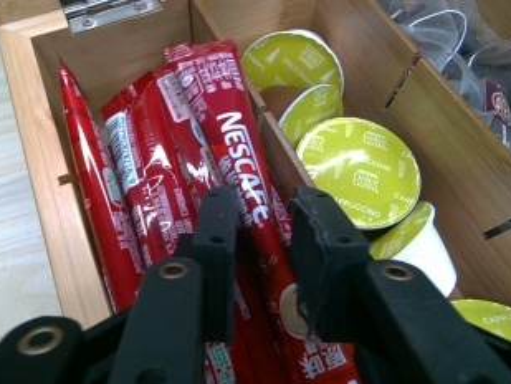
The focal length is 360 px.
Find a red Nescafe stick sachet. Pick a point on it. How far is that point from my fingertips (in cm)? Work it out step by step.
Where the fingertips would meet: pixel (263, 222), depth ≈ 11.4 cm
Red Nescafe stick sachet: pixel (108, 212), depth ≈ 10.4 cm
Ahead = object depth − fingertip depth = 10.4 − 11.4 = -1.0 cm
Right of the fingertips ≈ -4.6 cm
Down from the fingertips ≈ -0.3 cm
Distance = √(ahead² + right² + down²) = √((-1.0)² + (-4.6)² + (-0.3)²) = 4.7 cm
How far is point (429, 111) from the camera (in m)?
0.14
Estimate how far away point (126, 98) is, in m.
0.13
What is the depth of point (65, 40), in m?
0.15
